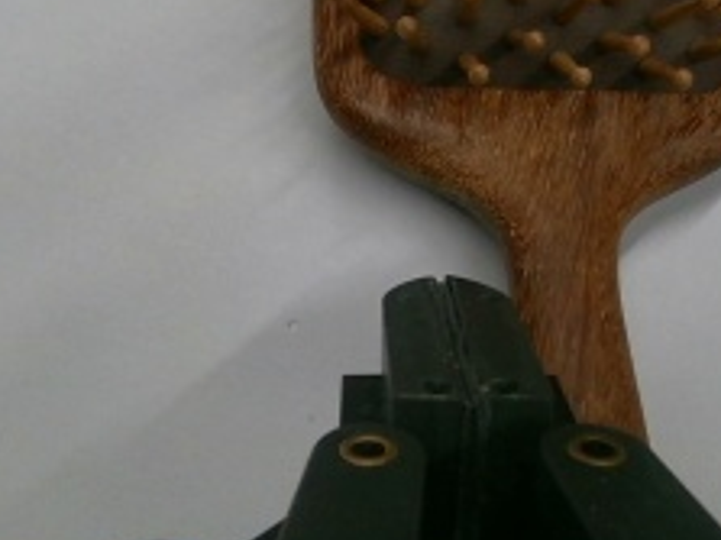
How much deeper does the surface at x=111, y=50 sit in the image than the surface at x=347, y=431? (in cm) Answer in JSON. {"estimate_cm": 6.8}
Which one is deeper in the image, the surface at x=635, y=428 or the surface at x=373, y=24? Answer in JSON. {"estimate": "surface at x=373, y=24"}
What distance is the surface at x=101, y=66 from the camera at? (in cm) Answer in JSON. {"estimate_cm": 13.8}
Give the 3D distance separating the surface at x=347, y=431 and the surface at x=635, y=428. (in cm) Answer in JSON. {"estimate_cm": 3.9}
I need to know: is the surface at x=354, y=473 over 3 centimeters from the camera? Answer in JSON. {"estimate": true}
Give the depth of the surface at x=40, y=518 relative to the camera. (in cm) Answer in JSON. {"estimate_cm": 10.6}
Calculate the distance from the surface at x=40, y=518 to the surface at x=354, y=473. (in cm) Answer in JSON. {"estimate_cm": 6.5}
